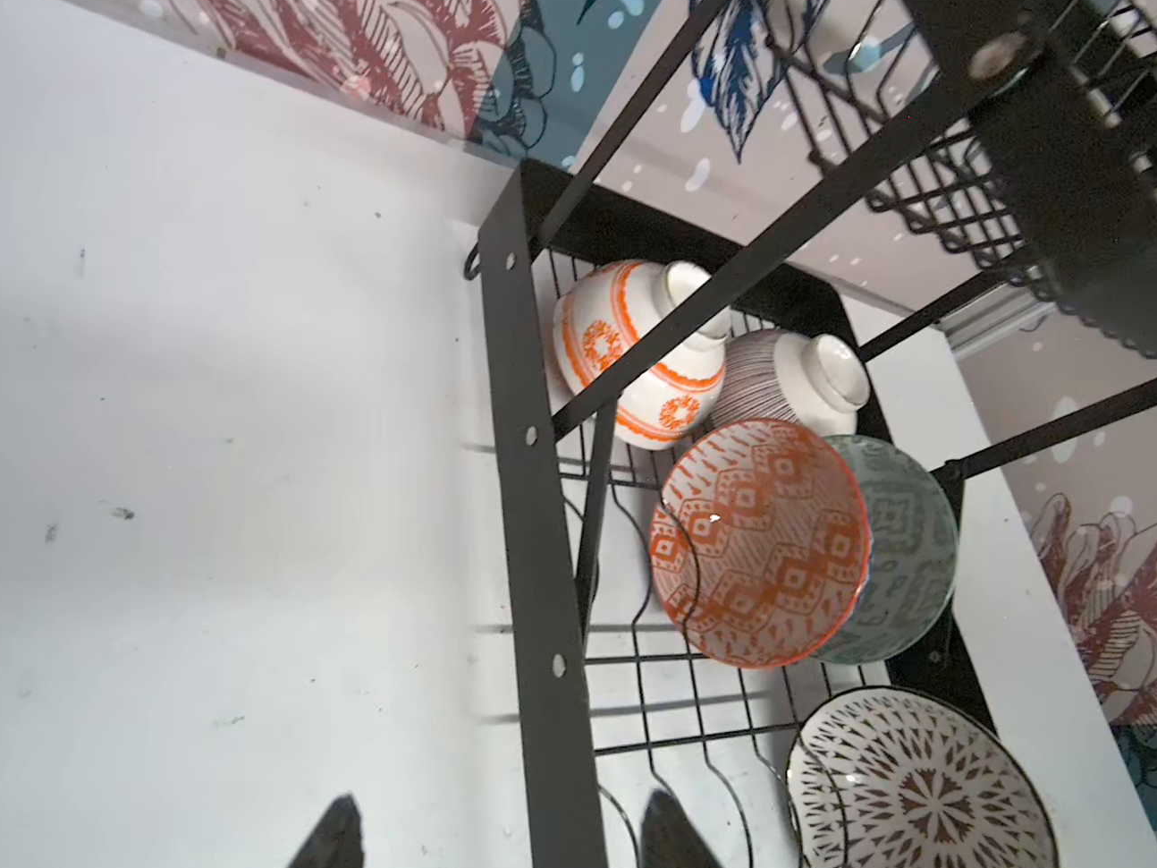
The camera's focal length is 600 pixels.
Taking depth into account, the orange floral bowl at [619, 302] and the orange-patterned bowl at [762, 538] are 14.6cm apart.
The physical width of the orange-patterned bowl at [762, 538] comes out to 11.3cm.
